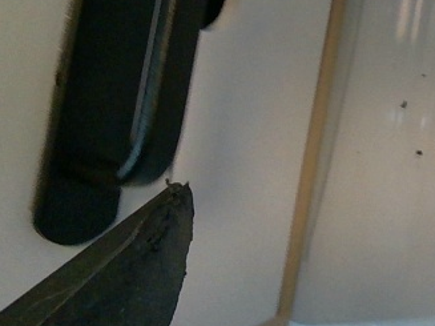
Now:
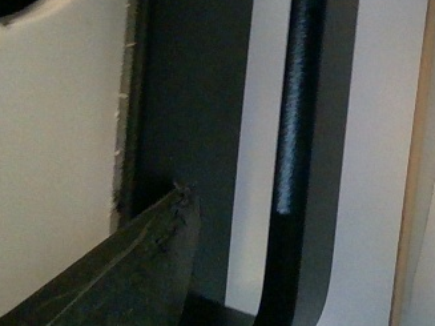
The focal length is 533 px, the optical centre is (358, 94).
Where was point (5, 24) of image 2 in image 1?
out of view
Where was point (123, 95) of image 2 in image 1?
[68, 16]
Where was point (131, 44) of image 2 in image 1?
out of view
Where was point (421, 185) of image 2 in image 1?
[320, 161]
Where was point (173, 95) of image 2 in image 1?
[99, 21]
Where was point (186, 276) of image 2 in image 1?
on the gripper
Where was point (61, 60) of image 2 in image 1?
out of view
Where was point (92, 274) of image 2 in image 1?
on the gripper
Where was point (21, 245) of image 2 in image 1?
out of view
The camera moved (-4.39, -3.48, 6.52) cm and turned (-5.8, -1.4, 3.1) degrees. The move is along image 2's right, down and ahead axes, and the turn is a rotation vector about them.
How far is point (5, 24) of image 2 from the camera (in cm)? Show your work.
In image 1: out of view, so can't triangulate
Estimated depth ~ 7.6 cm
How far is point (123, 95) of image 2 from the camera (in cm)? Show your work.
In image 1: (68, 16)
Lens distortion: small
With the camera's turn undone = (68, 16) rotated by (5.8, 1.4, -3.1) degrees = (74, -23)
Parallax in y = -23 - 95 = -118 px
Pixels from centre = -23 - 94 = -117 px
Depth = (focal length * move down - pixels from centre * move ahead) / parallax = (533 * (-3.48) - (-117) * 6.52) / (-118) = (-1854.84 - (-762.84)) / (-118) = -1092 / (-118) = 9.3 cm
